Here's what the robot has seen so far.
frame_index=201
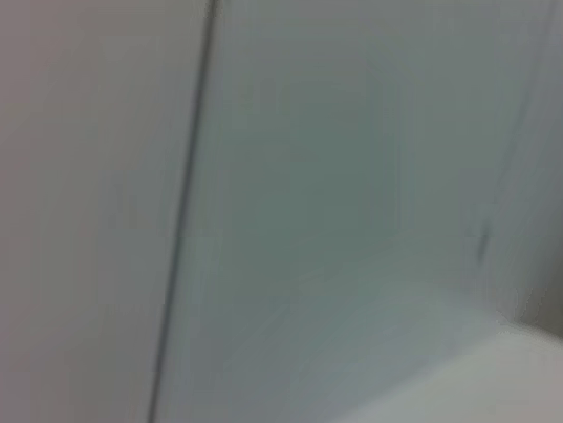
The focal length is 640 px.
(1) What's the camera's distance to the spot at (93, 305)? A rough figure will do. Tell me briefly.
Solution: Looks like 33 cm.
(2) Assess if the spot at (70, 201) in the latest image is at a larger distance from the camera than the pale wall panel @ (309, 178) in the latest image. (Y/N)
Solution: N
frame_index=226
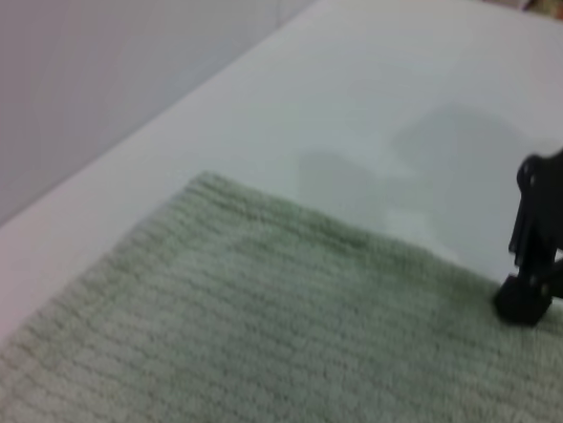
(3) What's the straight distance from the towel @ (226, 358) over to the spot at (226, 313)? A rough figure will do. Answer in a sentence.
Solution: My estimate is 3 cm.
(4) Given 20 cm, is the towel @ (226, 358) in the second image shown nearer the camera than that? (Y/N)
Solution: N
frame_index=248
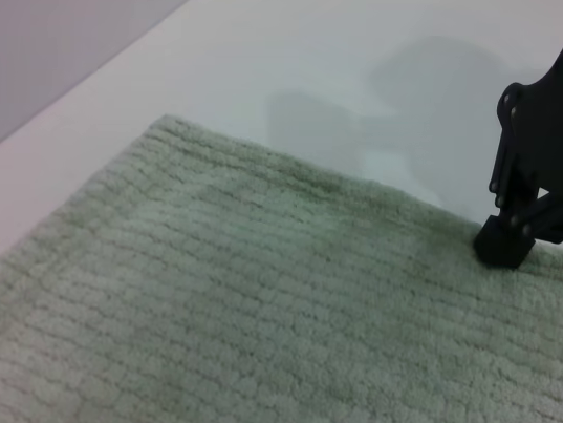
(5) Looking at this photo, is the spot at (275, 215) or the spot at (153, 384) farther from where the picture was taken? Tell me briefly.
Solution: Probably the spot at (275, 215).
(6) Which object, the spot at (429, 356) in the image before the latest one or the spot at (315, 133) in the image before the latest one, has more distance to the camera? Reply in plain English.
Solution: Looks like the spot at (315, 133) in the image before the latest one.
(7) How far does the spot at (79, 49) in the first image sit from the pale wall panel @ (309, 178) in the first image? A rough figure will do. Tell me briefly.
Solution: roughly 19 cm
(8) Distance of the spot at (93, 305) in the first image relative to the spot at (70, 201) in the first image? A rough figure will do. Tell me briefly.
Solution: About 6 cm.
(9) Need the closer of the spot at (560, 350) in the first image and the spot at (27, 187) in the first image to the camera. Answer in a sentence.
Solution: Pretty sure it's the spot at (27, 187) in the first image.
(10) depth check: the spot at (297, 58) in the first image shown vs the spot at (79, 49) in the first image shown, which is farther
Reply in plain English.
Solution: The spot at (297, 58) in the first image shown, I'd say.
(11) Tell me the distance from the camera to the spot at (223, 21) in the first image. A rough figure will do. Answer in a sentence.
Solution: It's 33 cm away.
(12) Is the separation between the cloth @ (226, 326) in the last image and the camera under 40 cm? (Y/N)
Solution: Y
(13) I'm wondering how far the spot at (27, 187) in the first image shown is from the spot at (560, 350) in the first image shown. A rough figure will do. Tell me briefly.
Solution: Best guess: 73 cm.
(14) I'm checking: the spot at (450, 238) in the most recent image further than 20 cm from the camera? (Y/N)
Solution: Y
